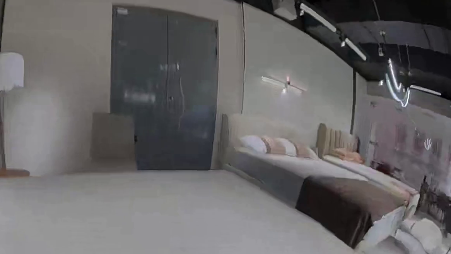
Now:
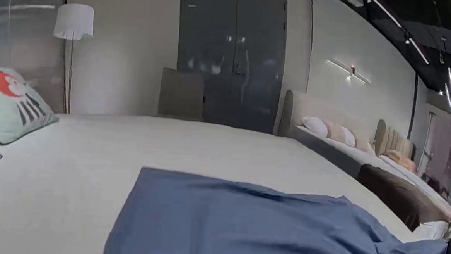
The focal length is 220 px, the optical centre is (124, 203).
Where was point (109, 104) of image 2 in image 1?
[46, 150]
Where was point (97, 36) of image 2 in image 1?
[29, 84]
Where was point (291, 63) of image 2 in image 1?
[226, 86]
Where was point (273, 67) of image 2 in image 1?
[208, 92]
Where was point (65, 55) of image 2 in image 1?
[0, 99]
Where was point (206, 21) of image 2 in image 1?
[138, 56]
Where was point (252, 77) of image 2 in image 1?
[187, 106]
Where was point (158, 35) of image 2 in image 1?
[90, 75]
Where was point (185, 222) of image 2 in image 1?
out of view
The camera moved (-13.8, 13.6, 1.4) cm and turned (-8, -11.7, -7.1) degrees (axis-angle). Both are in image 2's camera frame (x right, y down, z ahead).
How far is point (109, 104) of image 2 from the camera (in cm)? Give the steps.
Match in image 1: (46, 150)
Lens distortion: too large to triangulate
Depth by eye ≈ 251.5 cm
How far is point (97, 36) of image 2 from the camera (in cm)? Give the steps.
Match in image 1: (29, 84)
Lens distortion: too large to triangulate
Depth by eye ≈ 210.3 cm
